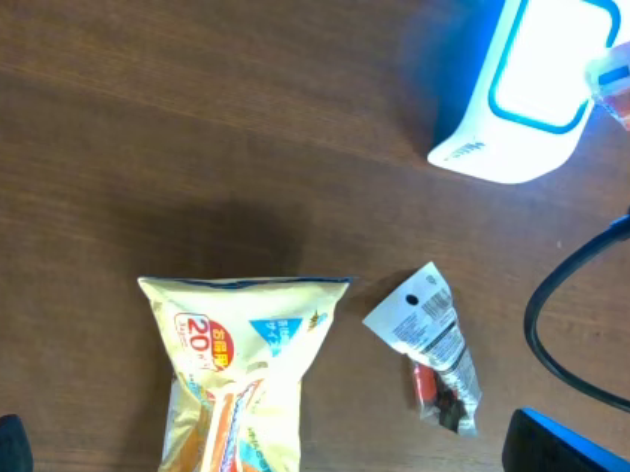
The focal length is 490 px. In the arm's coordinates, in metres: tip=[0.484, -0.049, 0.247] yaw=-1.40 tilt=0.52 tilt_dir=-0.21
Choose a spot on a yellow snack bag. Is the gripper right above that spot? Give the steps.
Yellow snack bag: pixel (245, 326)
Going straight down, the gripper lands at: (202, 335)
Gap right in the picture ≈ 0.025 m
Gap up in the picture ≈ 0.005 m
Picture right, in the arm's axes = (cos(yaw), sin(yaw)) = (cos(-1.40), sin(-1.40)) = (0.170, -0.985)
Picture up, in the arm's axes = (-sin(yaw), cos(yaw)) = (0.985, 0.170)
Move = gap right × picture right + gap up × picture up = 0.025 × (0.170, -0.985) + 0.005 × (0.985, 0.170) = (0.009, -0.024) m
Target = tip + move = (0.484, -0.049) + (0.009, -0.024) = (0.493, -0.073) m
Distance to move = √(0.009² + (-0.024)²) = 0.026 m
Lined up (within 0.02 m)? 0.026 ≥ 0.02, so no
